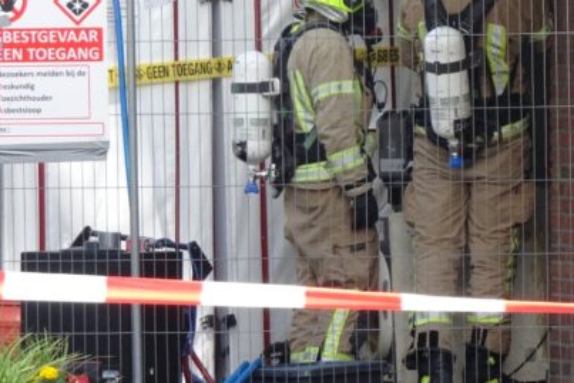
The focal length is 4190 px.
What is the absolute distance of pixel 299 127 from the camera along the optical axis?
66.8ft

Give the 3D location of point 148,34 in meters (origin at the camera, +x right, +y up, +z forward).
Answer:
(-0.71, 0.81, 21.61)

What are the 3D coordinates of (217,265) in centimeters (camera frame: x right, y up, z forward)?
(-35, -37, 2092)

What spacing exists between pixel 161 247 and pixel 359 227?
3.21ft

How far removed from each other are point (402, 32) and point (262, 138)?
104 centimetres

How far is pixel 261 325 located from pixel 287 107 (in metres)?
1.32

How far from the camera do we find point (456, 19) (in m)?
20.2

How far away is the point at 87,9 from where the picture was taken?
762 inches

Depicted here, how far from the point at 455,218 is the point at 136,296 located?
6517 millimetres

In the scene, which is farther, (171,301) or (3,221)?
(3,221)

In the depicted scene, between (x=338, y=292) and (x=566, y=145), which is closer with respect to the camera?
(x=338, y=292)

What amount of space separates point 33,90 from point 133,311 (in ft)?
3.69

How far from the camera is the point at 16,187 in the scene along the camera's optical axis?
830 inches

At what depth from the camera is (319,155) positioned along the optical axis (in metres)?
20.4

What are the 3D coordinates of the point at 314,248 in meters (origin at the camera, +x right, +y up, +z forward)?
(0.13, -0.28, 20.54)

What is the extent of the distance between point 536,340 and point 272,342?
1.36 meters

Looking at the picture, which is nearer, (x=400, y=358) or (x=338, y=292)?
(x=338, y=292)

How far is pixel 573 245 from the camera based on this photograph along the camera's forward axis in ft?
68.1

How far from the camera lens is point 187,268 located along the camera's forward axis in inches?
803

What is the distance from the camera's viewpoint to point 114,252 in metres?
19.7

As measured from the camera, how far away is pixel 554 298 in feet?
69.0
